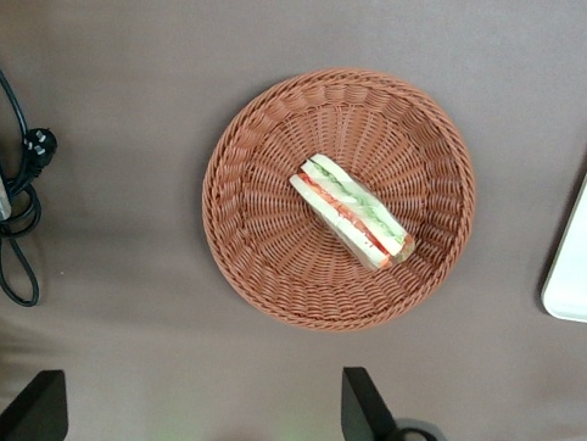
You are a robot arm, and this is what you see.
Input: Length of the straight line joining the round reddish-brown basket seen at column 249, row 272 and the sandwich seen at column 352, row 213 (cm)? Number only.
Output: 14.9
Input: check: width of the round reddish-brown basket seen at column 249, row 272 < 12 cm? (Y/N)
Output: N
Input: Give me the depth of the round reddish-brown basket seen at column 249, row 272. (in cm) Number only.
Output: 55.3
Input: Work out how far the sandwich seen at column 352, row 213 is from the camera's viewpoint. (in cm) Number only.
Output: 47.4
